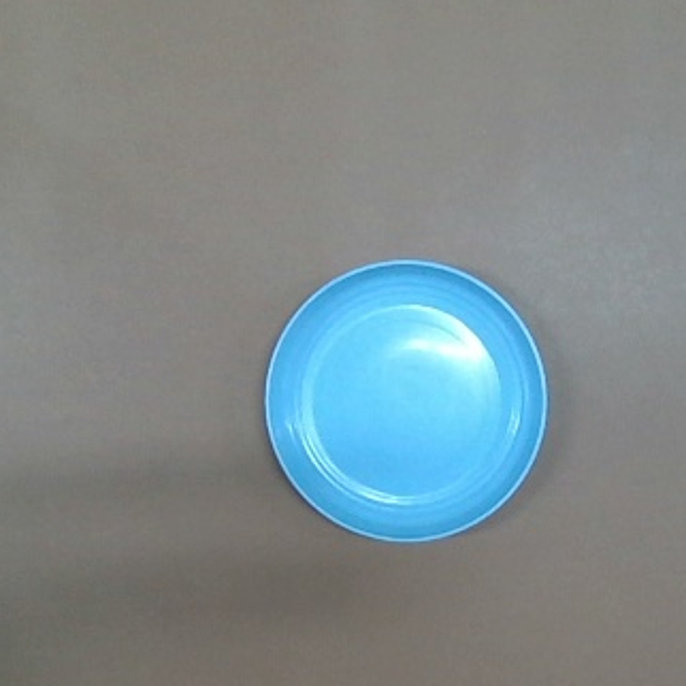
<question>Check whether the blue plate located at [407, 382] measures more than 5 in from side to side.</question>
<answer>Yes</answer>
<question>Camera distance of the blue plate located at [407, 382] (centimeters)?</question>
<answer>59.3 cm</answer>
